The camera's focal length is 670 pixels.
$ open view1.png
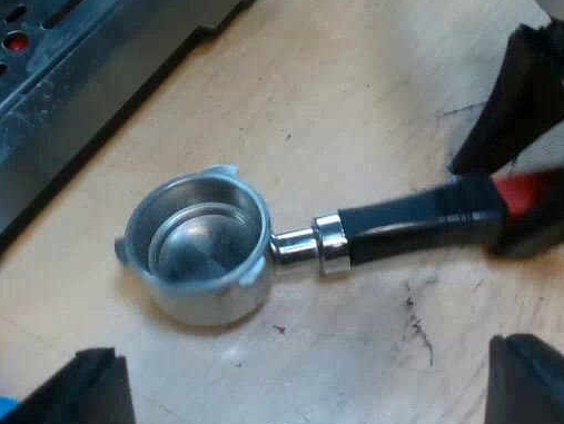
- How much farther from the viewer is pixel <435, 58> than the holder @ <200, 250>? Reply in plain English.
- The extra depth of pixel <435, 58> over the holder @ <200, 250> is 9.1 cm.
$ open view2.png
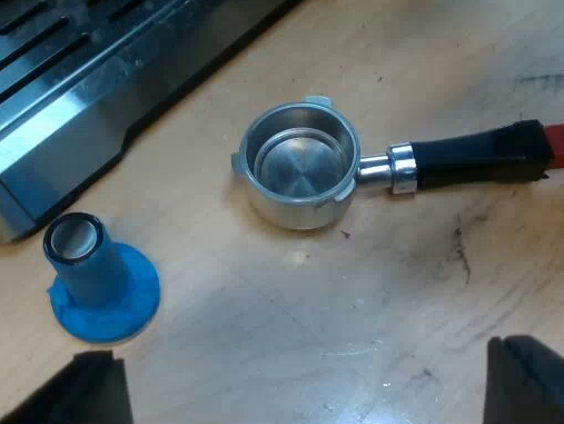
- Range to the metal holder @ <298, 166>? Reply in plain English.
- From the lens, the metal holder @ <298, 166> is about 34.9 cm away.
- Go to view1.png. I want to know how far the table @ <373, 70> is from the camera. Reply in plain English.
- The table @ <373, 70> appears at a camera distance of 37.2 cm.
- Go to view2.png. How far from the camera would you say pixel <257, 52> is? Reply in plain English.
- Measured from the camera, pixel <257, 52> is 41.0 cm away.
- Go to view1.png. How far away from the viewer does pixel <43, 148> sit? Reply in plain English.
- Pixel <43, 148> is at a depth of 28.7 cm.
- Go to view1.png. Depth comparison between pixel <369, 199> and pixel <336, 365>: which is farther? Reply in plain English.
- Comparing pixel <336, 365> and pixel <369, 199>, the more distant object is pixel <369, 199>.
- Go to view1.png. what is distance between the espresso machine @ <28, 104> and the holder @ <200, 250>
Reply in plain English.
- The vector from the espresso machine @ <28, 104> to the holder @ <200, 250> has a length of 9.2 cm.
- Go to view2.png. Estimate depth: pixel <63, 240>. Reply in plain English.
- From the lens, pixel <63, 240> is about 27.5 cm away.
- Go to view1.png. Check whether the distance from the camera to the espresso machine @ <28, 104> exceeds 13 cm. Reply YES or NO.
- YES
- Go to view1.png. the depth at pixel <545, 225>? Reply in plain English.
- Judging by eye, pixel <545, 225> is 27.6 cm from the camera.
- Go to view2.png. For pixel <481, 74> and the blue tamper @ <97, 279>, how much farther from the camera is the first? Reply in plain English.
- Relative to the camera, pixel <481, 74> is deeper than the blue tamper @ <97, 279> by 11.9 cm.
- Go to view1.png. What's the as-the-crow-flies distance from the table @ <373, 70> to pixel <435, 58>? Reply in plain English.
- The segment joining the table @ <373, 70> and pixel <435, 58> has a length of 3.7 cm.
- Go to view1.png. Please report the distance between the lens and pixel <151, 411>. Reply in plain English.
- Pixel <151, 411> is at a depth of 27.4 cm.
